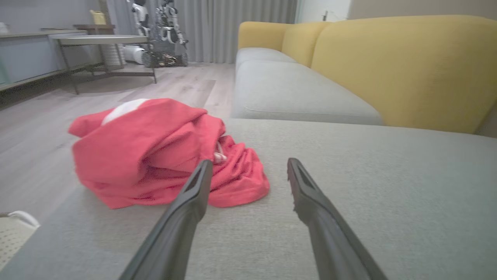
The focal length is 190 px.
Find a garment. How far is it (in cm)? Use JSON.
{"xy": [155, 152], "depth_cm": 20.4}
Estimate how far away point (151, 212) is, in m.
0.232
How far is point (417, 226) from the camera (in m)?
0.227
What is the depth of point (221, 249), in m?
0.199
